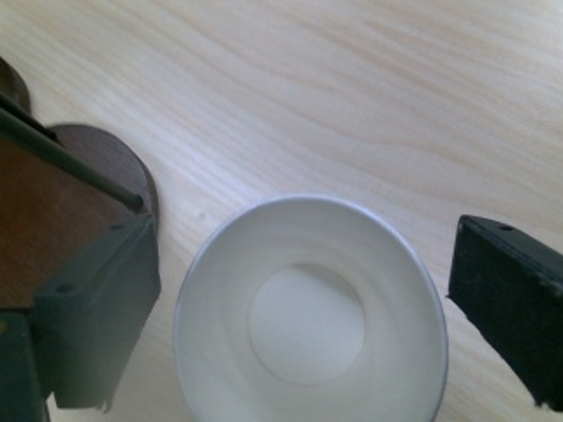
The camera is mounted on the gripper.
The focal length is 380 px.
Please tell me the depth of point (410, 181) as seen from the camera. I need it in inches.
7.4
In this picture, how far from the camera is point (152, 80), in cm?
21.5
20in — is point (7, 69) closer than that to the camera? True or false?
True.
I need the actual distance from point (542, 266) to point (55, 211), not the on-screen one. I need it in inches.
7.8
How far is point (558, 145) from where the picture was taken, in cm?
18.9
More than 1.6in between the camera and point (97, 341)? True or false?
True.
